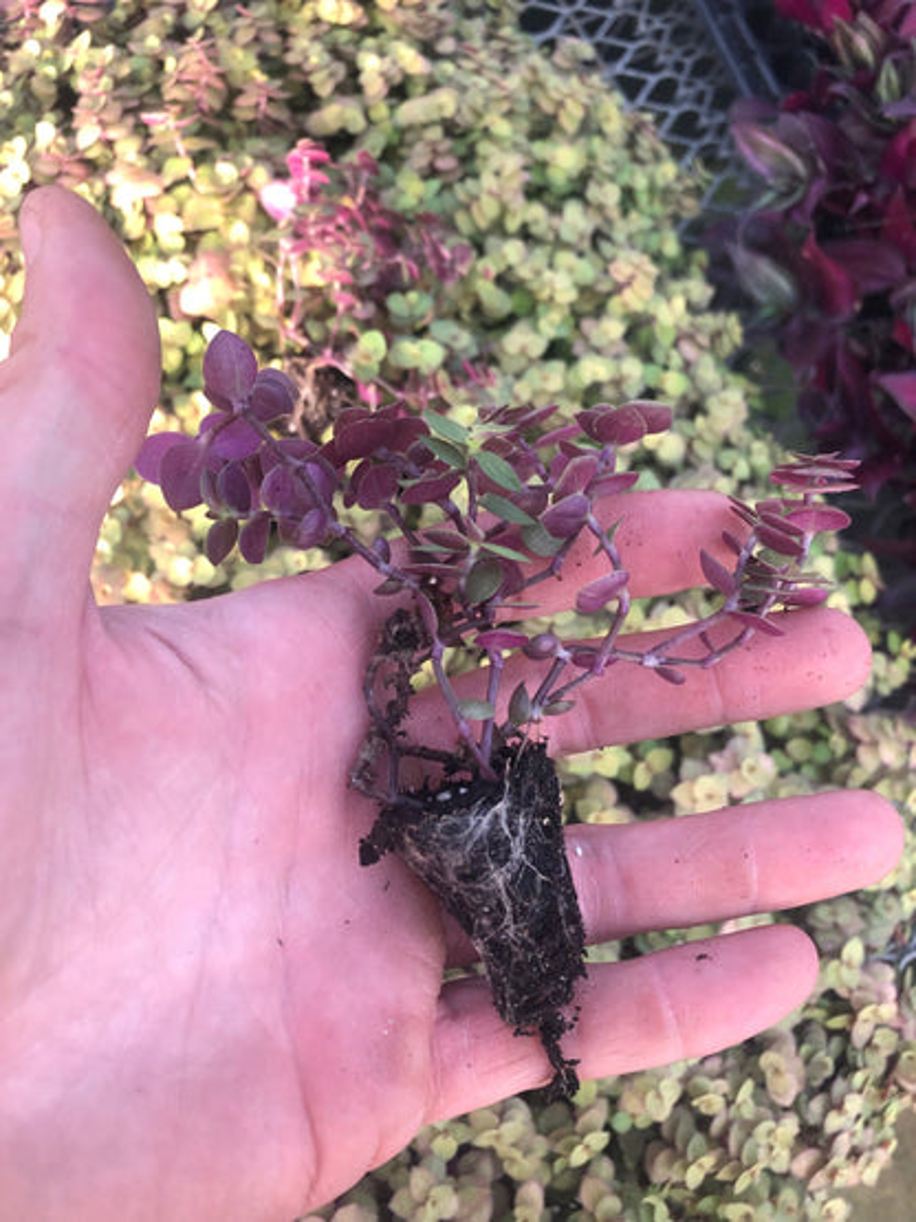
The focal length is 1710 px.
Query: What's the physical length of the plant cutting @ [481, 615]?
[A] 12cm [B] 21cm
Result: A
